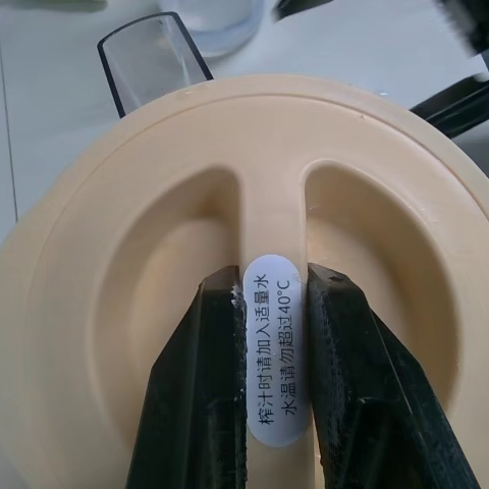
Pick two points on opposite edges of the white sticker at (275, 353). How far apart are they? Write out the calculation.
Real span ~ 4.0 cm
Edges: (272, 255), (278, 446)
Span in pixels = sqrt((278 - 272)**2 + (446 - 255)**2) = 191 px
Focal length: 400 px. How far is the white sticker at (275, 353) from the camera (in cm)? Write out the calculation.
Depth = focal length * real span / span in pixels = 400 * 4.0 / 191 = 8.4 cm
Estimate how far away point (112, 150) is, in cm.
10.6
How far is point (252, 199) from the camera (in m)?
0.10
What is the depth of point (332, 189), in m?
0.11
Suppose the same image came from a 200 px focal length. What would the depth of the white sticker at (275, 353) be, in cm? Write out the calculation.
Depth = focal length * real span / span in pixels = 200 * 4.0 / 191 = 4.2 cm
